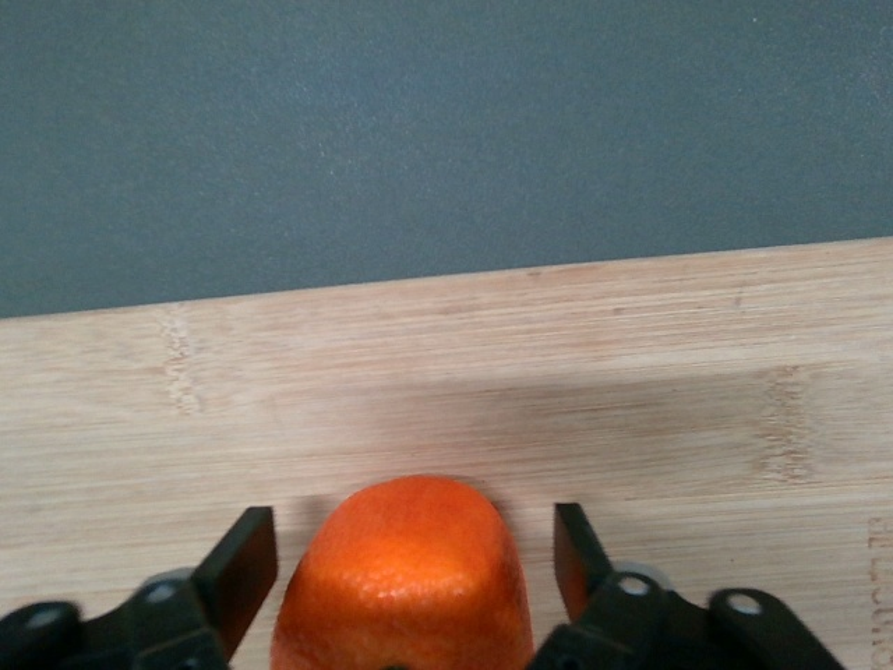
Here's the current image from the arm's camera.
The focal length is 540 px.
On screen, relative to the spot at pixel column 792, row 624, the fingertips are higher.
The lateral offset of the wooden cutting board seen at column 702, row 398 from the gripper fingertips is 3.4 inches to the right.
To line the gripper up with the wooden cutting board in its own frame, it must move 1.8 inches up.
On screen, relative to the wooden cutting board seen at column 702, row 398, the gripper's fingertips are lower.
